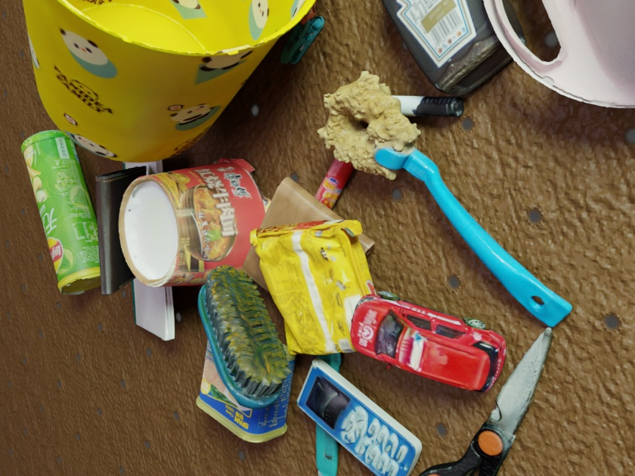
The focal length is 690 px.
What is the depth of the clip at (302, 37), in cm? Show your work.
Edge pixels: (316, 16), (283, 63)
True size across the line of sight ≈ 5.4 cm
Size in the image = √((316 - 283)² + (63 - 16)²) = 57 px
Depth = focal length · true size / size in the image = 690 · 5.4 / 57 = 65.4 cm
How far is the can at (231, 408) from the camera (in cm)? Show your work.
Edge pixels: (200, 382), (286, 416)
True size across the line of sight ≈ 9.3 cm
Size in the image = √((286 - 200)² + (416 - 382)²) = 92 px
Depth = focal length · true size / size in the image = 690 · 9.3 / 92 = 69.8 cm
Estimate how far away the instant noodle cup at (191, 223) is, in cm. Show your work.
Edge pixels: (118, 216), (264, 216)
True size across the line of sight ≈ 14.8 cm
Size in the image = 264 - 118 = 146 px
Depth = focal length · true size / size in the image = 690 · 14.8 / 146 = 69.9 cm
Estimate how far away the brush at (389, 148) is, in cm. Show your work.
Edge pixels: (345, 85), (548, 326)
True size across the line of sight ≈ 23.9 cm
Size in the image = √((548 - 345)² + (326 - 85)²) = 315 px
Depth = focal length · true size / size in the image = 690 · 23.9 / 315 = 52.4 cm
